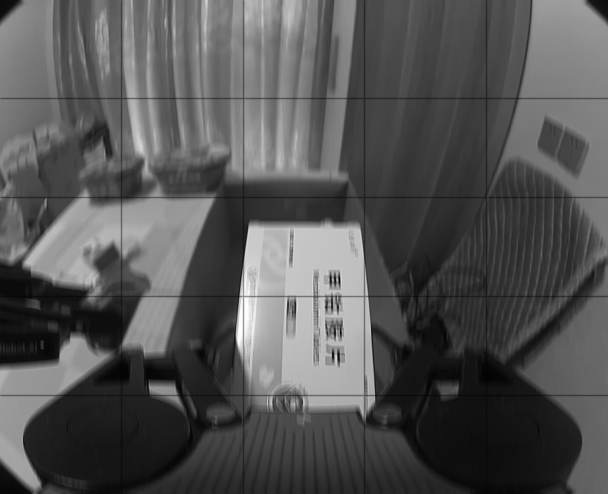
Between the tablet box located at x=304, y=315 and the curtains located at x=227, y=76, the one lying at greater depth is the curtains.
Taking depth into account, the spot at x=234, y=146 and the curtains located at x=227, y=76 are 432 millimeters apart.
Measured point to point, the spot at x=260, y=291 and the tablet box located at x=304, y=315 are 24 millimeters apart.
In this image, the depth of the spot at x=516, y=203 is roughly 558 millimeters.
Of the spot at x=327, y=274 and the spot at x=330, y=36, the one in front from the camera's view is the spot at x=327, y=274.
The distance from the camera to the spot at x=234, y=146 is 1561 millimeters.
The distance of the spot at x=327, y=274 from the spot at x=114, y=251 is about 453 millimeters.
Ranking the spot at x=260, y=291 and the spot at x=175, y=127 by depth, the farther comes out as the spot at x=175, y=127.
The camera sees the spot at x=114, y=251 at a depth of 431 millimeters.
